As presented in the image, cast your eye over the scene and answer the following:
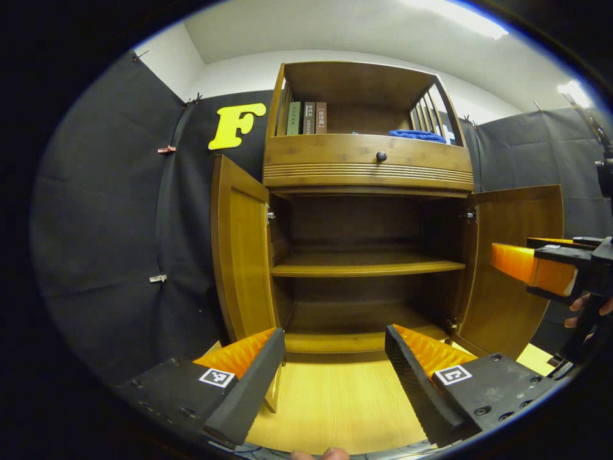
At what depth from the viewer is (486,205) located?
351mm

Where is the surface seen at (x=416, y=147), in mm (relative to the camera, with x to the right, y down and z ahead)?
(278, -246, 434)

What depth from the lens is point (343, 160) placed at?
459 mm

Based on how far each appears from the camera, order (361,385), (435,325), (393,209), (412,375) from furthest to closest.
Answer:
(393,209) > (435,325) > (361,385) > (412,375)

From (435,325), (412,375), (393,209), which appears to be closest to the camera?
(412,375)

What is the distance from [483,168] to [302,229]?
121.9 cm

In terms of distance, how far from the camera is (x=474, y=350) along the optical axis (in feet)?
1.037

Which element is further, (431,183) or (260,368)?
(431,183)

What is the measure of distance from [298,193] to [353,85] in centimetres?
65.1

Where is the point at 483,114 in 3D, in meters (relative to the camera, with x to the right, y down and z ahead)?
(1.332, -1.062, 0.879)

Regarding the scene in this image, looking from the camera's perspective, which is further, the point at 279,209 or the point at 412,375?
the point at 279,209

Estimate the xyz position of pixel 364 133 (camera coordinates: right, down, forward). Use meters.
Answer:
(0.253, -0.513, 0.823)

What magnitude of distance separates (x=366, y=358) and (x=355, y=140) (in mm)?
776

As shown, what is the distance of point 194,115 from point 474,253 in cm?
149.2

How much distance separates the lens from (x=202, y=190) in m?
0.913

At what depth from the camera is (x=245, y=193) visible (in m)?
0.311

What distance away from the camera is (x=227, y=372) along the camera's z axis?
0.072 m

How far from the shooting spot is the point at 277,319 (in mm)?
515

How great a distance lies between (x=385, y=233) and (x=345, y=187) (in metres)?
0.433

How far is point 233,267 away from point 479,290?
564 mm

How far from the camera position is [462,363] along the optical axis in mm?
55

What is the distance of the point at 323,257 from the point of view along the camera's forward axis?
68.9cm

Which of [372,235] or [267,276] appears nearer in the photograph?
[267,276]
